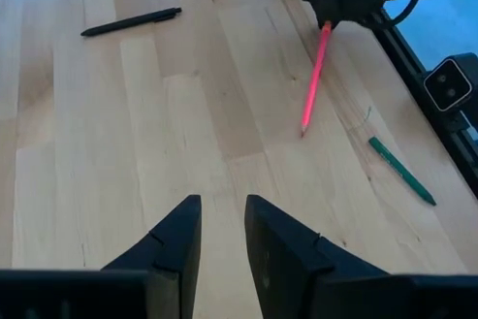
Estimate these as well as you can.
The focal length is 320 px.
Q1. Say the move that gets the fingers lined up with the black pen @ (x=164, y=15). I need it in millimeters. Positive means right and up.
A1. [-56, +94]

Q2. Distance from the jaw tips to the black pen @ (x=164, y=15) along the approach axis (millimeters)?
A2. 387

